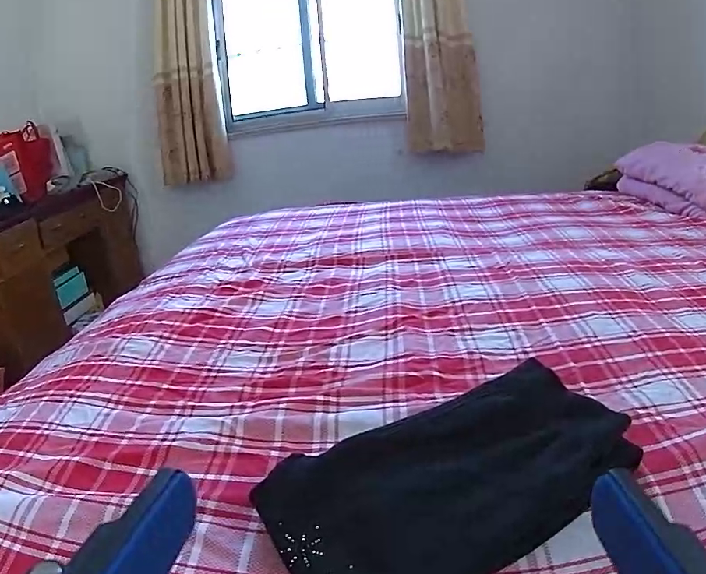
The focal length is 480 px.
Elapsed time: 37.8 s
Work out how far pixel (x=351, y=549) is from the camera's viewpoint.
11.3in
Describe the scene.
A folded black garment with a sparkly starburst design lies on a bed with a red and white plaid cover, between two blue gripper fingers. Behind the bed is a bright window with beige curtains. A wooden desk with a red bag on it stands on the left, and pink bedding is piled on the right.
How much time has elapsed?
37.8 seconds
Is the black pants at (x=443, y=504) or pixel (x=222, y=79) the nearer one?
the black pants at (x=443, y=504)
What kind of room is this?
A bedroom
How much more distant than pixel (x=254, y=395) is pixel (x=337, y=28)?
67.7in
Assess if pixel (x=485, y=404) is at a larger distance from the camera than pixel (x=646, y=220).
nope
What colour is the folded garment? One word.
Black
